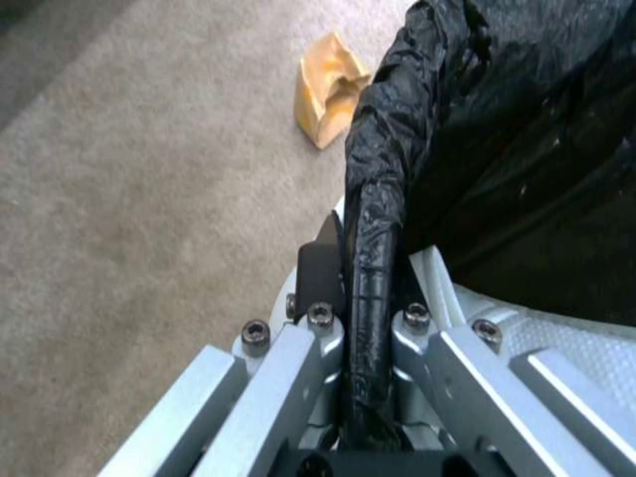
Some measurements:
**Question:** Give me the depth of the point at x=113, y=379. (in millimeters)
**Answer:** 390 mm

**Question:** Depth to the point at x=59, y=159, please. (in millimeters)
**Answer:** 488 mm

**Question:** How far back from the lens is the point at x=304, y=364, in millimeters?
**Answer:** 81 mm

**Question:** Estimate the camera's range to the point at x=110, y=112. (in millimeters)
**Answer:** 539 mm

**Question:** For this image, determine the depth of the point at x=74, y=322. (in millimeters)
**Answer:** 405 mm

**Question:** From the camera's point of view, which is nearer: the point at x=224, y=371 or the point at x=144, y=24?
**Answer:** The point at x=224, y=371

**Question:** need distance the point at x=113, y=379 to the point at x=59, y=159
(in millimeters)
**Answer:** 279 mm

